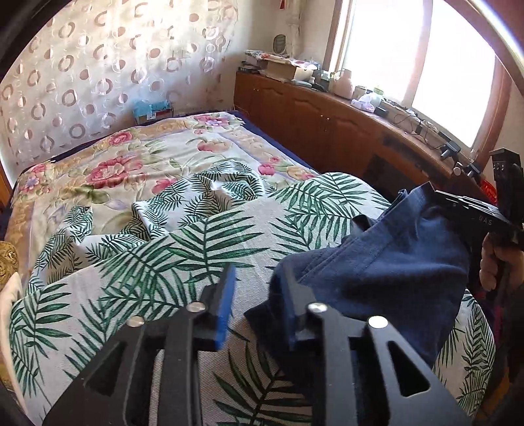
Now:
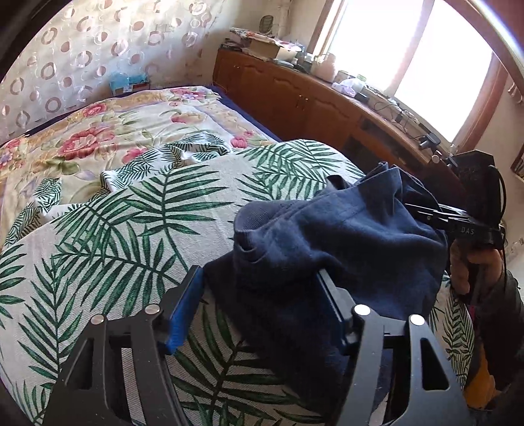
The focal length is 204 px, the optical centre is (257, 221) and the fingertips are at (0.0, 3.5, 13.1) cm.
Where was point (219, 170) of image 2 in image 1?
[253, 215]
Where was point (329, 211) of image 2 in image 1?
[354, 260]
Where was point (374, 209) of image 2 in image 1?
[399, 240]
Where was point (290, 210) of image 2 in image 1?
[321, 263]
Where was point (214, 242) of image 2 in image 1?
[254, 288]
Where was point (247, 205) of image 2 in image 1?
[283, 260]
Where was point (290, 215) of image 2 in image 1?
[321, 267]
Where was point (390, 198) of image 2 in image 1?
[413, 226]
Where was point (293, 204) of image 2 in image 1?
[323, 254]
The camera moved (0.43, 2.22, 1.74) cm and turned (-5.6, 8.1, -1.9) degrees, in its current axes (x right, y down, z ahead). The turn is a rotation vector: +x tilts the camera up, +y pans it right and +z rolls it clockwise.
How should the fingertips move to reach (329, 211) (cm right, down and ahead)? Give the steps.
Match in image 1: (354, 260)
Lens distortion: too large to triangulate
Depth ~ 13.2 cm
Right of the camera ~ 4.9 cm
Down from the camera ~ -0.6 cm
Offset = (right, down, depth) - fingertips = (4.9, -0.6, 13.2) - (0.0, 3.5, 13.1) = (4.9, -4.1, 0.1) cm
If I closed now, would that point be between the fingertips? no
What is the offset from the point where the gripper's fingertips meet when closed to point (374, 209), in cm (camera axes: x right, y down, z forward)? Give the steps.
Match in image 1: (399, 240)
Lens distortion: too large to triangulate
Depth ~ 14.8 cm
Right of the camera ~ 9.6 cm
Down from the camera ~ -1.0 cm
Offset = (right, down, depth) - fingertips = (9.6, -1.0, 14.8) - (0.0, 3.5, 13.1) = (9.6, -4.5, 1.7) cm
If I closed now, would that point be between the fingertips? no
